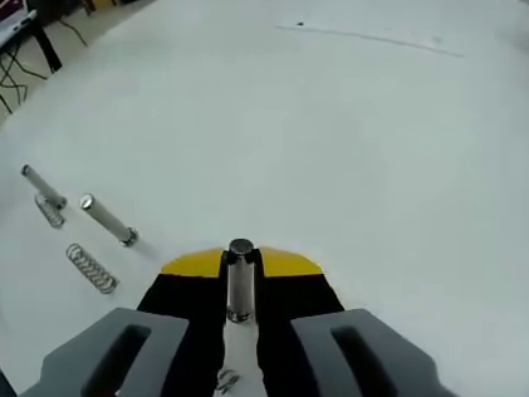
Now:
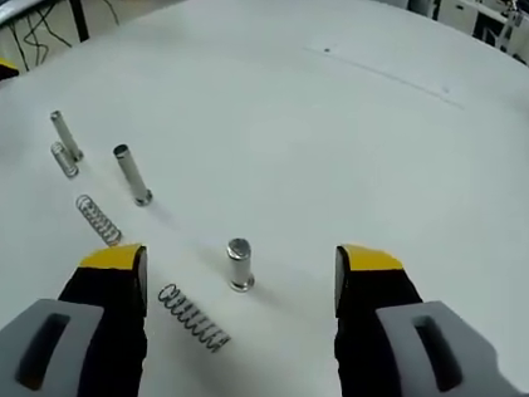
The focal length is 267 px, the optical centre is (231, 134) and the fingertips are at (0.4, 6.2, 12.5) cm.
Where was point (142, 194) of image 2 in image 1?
[125, 235]
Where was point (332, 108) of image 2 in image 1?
[317, 88]
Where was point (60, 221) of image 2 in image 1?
[56, 275]
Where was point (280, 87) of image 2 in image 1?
[257, 76]
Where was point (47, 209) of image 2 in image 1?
[41, 264]
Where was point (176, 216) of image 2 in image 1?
[165, 247]
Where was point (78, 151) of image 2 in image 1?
[61, 198]
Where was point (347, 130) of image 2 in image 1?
[338, 110]
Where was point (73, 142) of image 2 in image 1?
[53, 191]
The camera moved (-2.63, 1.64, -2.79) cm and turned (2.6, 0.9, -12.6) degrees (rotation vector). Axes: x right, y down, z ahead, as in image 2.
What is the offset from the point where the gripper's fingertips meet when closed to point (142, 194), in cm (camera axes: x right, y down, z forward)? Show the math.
In image 1: (125, 235)
Lens distortion: too large to triangulate
Depth ≈ 20.3 cm
Right of the camera ≈ -7.2 cm
Down from the camera ≈ 4.8 cm
Offset = (right, down, depth) - fingertips = (-7.2, 4.8, 20.3) - (0.4, 6.2, 12.5) = (-7.6, -1.4, 7.8) cm
Between the fingers? no
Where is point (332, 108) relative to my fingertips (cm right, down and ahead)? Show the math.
In image 1: (317, 88)
Lens distortion: too large to triangulate
Depth ≈ 29.7 cm
Right of the camera ≈ 11.9 cm
Down from the camera ≈ -3.0 cm
Offset = (right, down, depth) - fingertips = (11.9, -3.0, 29.7) - (0.4, 6.2, 12.5) = (11.5, -9.2, 17.2) cm
Between the fingers? no
